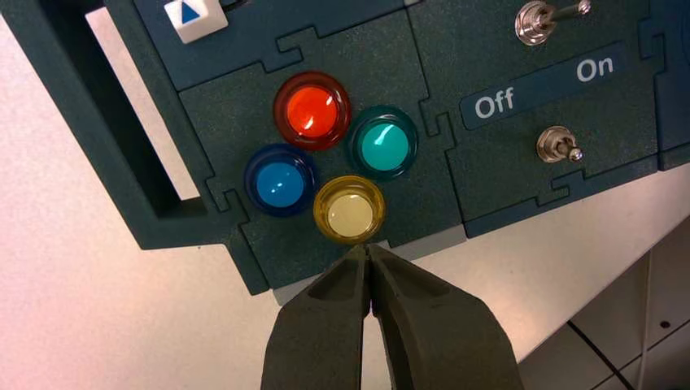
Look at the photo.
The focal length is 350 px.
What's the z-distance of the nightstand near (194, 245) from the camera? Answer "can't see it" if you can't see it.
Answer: can't see it
Less than 30cm between the lens and the spot at (200, 77)? Answer yes or no.
Answer: yes
Point to a blue button. Answer "can't see it" if you can't see it.
Answer: (281, 179)
